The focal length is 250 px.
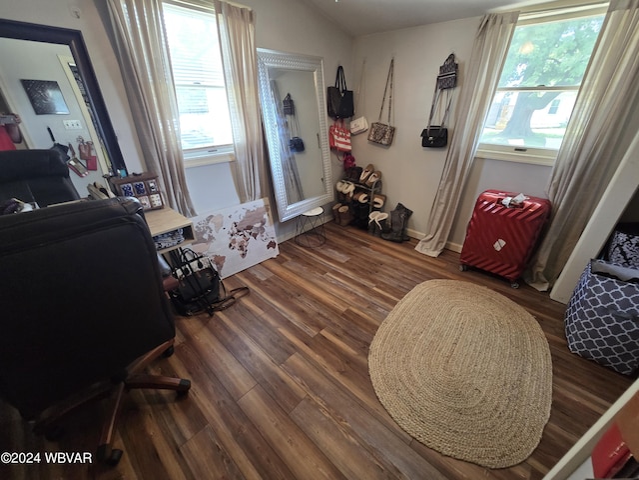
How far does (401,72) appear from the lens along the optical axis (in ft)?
8.47

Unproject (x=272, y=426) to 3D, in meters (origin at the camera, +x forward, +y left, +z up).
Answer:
(1.27, 0.24, -0.95)

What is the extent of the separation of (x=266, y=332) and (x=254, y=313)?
237 millimetres

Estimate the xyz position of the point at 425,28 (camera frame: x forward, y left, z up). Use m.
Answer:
(2.32, -0.99, 1.97)

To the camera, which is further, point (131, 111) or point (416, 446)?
point (131, 111)

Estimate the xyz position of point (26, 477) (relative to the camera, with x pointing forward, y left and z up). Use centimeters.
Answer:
(110, 130, -105)

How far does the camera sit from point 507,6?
1875 millimetres

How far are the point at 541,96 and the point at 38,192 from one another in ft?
11.6

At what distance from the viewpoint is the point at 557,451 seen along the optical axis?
116cm

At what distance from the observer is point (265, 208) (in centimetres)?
256

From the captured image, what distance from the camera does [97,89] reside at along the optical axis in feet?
5.18

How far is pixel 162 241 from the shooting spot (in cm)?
164

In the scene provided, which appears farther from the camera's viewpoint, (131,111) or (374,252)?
(374,252)

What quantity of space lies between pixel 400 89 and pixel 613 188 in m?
1.93

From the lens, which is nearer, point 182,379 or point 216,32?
point 182,379

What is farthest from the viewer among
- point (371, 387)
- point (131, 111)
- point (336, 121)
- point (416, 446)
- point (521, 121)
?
point (336, 121)

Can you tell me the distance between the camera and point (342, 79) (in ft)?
9.58

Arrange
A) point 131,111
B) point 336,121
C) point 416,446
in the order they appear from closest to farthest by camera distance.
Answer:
point 416,446
point 131,111
point 336,121

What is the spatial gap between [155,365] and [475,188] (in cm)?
303

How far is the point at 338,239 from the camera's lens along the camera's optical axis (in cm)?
308

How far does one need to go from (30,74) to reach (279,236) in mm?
2147

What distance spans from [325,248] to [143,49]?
7.26 feet

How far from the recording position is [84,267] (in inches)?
30.7
